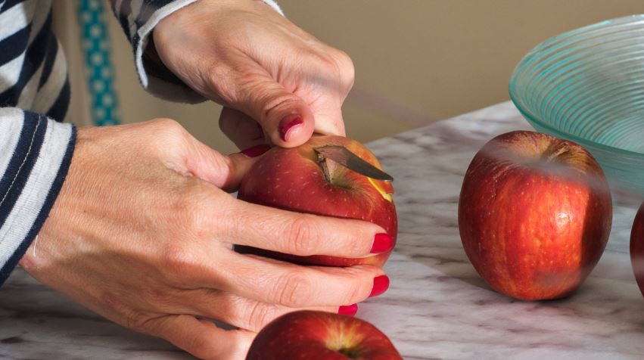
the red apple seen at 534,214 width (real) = 73 mm
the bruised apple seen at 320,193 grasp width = 72 mm
